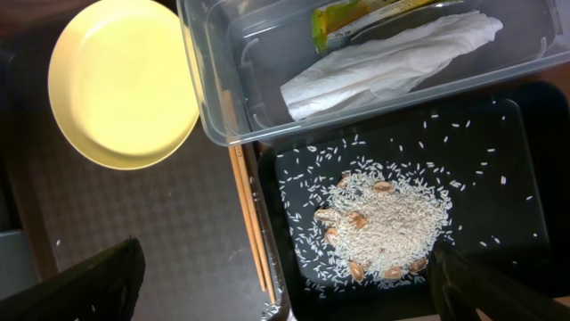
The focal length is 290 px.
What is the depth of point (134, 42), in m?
0.328
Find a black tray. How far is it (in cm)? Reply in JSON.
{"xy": [493, 210], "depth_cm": 28.4}
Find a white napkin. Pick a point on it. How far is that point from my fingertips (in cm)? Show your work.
Where the fingertips would meet: pixel (281, 265), depth ≈ 9.5 cm
White napkin: pixel (369, 72), depth ≈ 26.7 cm
Ahead = object depth − fingertip depth = 26.7 − 9.5 = 17.2 cm
Right of the fingertips ≈ 8.0 cm
Down from the fingertips ≈ -11.5 cm
Distance = √(ahead² + right² + down²) = √(17.2² + 8.0² + (-11.5)²) = 22.2 cm
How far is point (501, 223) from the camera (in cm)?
28.3
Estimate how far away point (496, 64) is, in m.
0.273
